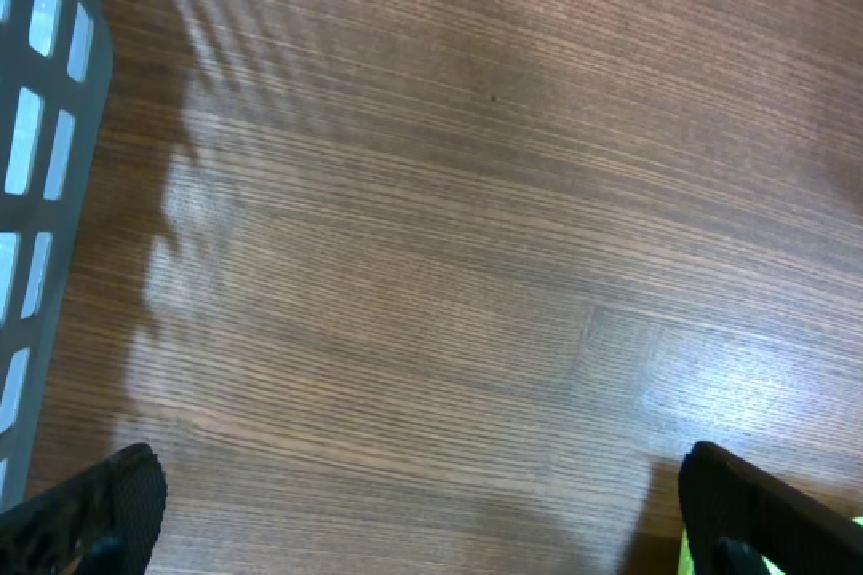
jaw alignment to the dark grey slatted plastic basket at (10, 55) (cm) ... 10.7 to the left; 6.8 up
